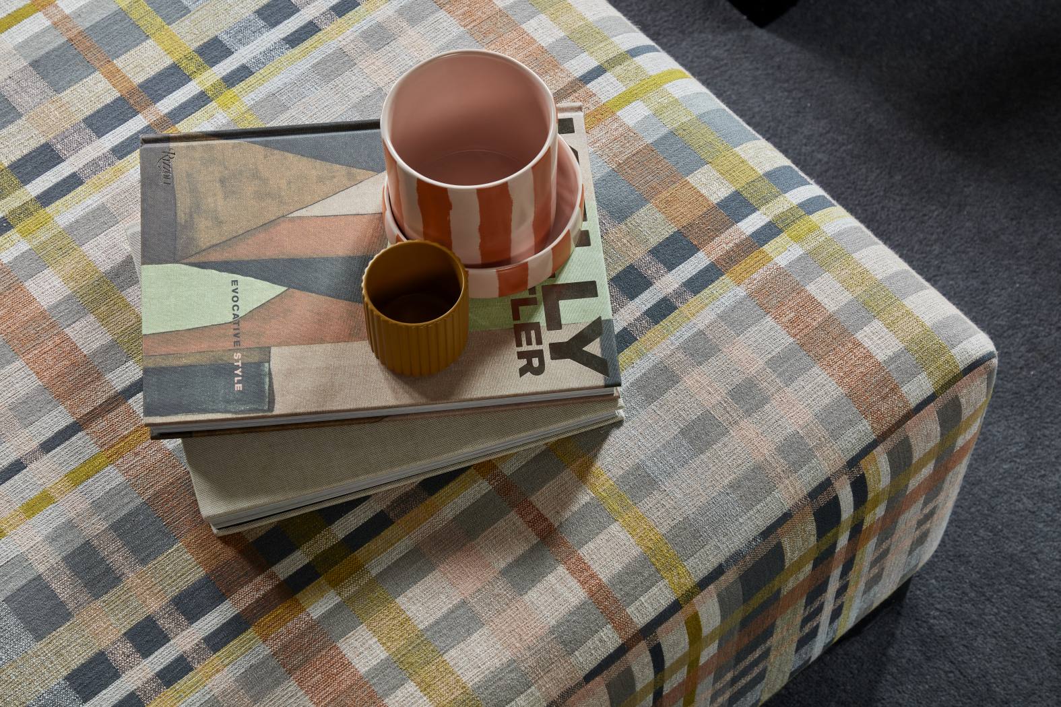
estimated depth of the mustard yellow ribbed cup: 93.1 cm
straight-line distance the mustard yellow ribbed cup at (416, 306) to the striped ceramic dish at (540, 258): 7.9 cm
the pink ceramic planter at (473, 156) - width: 10.1 cm
gripper opening for the mustard yellow ribbed cup: 5.9 cm
the striped ceramic dish width across: 11.7 cm
real distance the stack of books at (304, 330) to the pink ceramic planter at (473, 156): 15.1 cm
width (the stack of books): 30.0 cm
